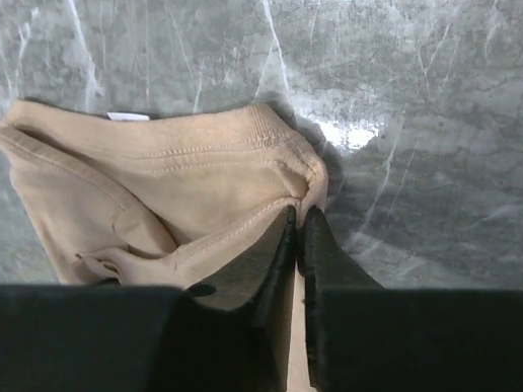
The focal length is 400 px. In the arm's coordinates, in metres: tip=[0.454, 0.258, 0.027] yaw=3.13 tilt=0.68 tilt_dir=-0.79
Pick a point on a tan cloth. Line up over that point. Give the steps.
Tan cloth: at (156, 202)
Where the gripper would land: (315, 205)
Offset right in the image ~ -0.086 m
Offset up in the image ~ -0.017 m
Image right, in the arm's axes = (cos(yaw), sin(yaw)) = (cos(3.13), sin(3.13)) = (-1.000, 0.012)
Image up, in the arm's axes = (-sin(yaw), cos(yaw)) = (-0.012, -1.000)
Move = offset right * image right + offset up * image up = -0.086 * (-1.000, 0.012) + (-0.017) * (-0.012, -1.000) = (0.086, 0.016) m
New position = tip + move = (0.454, 0.258) + (0.086, 0.016) = (0.540, 0.274) m
Distance to move = sqrt(0.086**2 + 0.016**2) = 0.087 m
Already lined up (within 0.02 m)? 0.087 >= 0.02, so no
